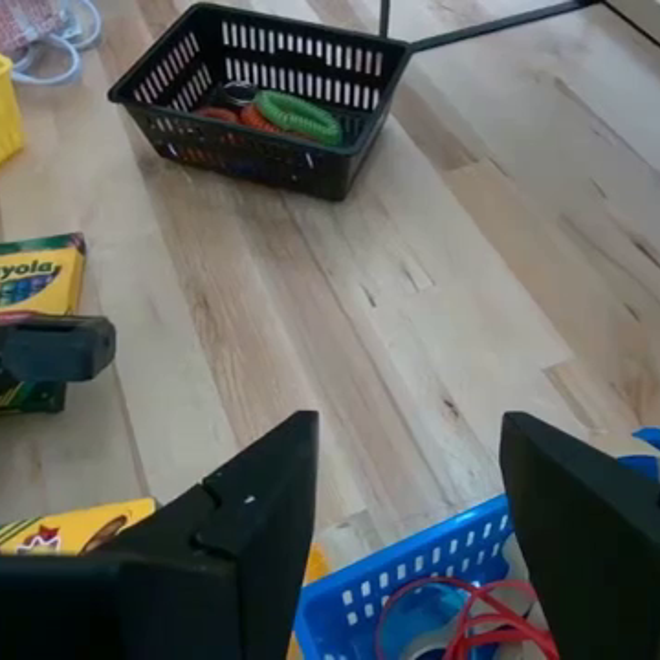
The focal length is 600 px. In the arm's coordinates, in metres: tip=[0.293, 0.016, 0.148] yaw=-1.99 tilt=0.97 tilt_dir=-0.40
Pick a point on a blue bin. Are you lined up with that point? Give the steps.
Blue bin: pixel (455, 569)
Spot straight below the gripper: (390, 577)
Error right in the picture ~ 0.026 m
Error up in the picture ~ 0.008 m
Picture right, in the arm's axes = (cos(yaw), sin(yaw)) = (cos(-1.99), sin(-1.99)) = (-0.407, -0.913)
Picture up, in the arm's axes = (-sin(yaw), cos(yaw)) = (0.913, -0.407)
Move = error right * picture right + error up * picture up = 0.026 * (-0.407, -0.913) + 0.008 * (0.913, -0.407) = (-0.003, -0.027) m
Goal = tip + move = (0.293, 0.016) + (-0.003, -0.027) = (0.290, -0.011) m
Length of the move = sqrt((-0.003)**2 + (-0.027)**2) = 0.027 m
Lined up (within 0.02 m)? 0.027 >= 0.02, so no
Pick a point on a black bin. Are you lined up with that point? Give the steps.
Black bin: pixel (272, 92)
Spot straight below the gripper: (390, 577)
Error right in the picture ~ -0.067 m
Error up in the picture ~ 0.298 m
Picture right, in the arm's axes = (cos(yaw), sin(yaw)) = (cos(-1.99), sin(-1.99)) = (-0.407, -0.913)
Picture up, in the arm's axes = (-sin(yaw), cos(yaw)) = (0.913, -0.407)
Move = error right * picture right + error up * picture up = -0.067 * (-0.407, -0.913) + 0.298 * (0.913, -0.407) = (0.299, -0.060) m
Goal = tip + move = (0.293, 0.016) + (0.299, -0.060) = (0.592, -0.044) m
Length of the move = sqrt(0.299**2 + (-0.060)**2) = 0.305 m
Lined up (within 0.02 m)? 0.305 >= 0.02, so no
